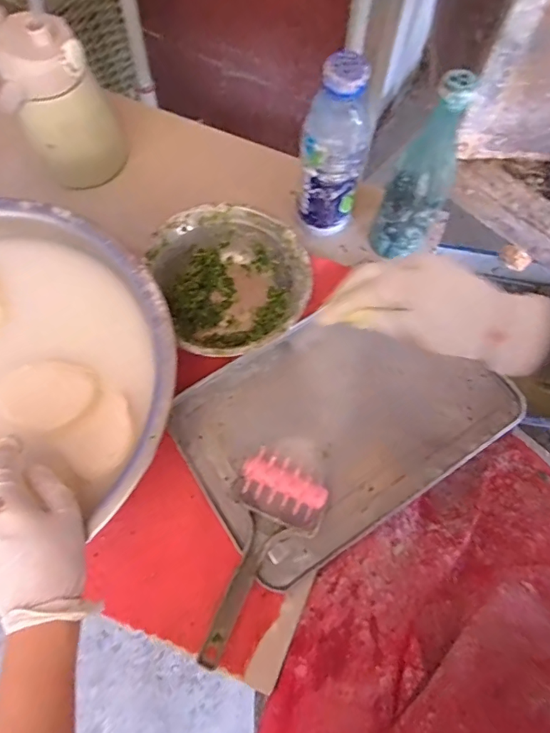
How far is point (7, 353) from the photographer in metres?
0.456

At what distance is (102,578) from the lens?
1.498ft

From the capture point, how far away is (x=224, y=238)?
56.8 centimetres

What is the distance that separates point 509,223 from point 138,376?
466 mm

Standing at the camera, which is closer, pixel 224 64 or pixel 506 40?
pixel 506 40

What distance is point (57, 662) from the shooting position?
1.020 feet

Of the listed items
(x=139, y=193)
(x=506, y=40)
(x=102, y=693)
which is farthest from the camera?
(x=102, y=693)

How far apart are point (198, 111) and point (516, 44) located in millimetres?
1106

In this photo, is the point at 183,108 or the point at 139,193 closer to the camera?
the point at 139,193

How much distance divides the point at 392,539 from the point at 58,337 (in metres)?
0.405

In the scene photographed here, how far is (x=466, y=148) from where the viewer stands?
1.704ft

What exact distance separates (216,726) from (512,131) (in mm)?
1349

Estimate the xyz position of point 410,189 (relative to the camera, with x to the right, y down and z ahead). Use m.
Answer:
(0.142, -0.185, 0.474)

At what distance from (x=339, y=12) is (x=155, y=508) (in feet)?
3.352

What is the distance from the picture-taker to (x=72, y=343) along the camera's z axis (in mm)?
464

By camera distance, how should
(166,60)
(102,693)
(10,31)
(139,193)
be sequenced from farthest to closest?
1. (166,60)
2. (102,693)
3. (139,193)
4. (10,31)

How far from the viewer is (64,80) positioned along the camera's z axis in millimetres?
491

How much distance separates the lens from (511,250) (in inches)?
22.79

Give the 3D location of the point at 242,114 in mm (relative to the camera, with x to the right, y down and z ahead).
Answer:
(-90, -703, 1265)

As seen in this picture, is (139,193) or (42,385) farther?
(139,193)

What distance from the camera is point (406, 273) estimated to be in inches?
13.16

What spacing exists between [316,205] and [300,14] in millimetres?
707

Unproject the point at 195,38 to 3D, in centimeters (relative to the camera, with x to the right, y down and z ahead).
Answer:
(-20.0, -82.2, 113.7)
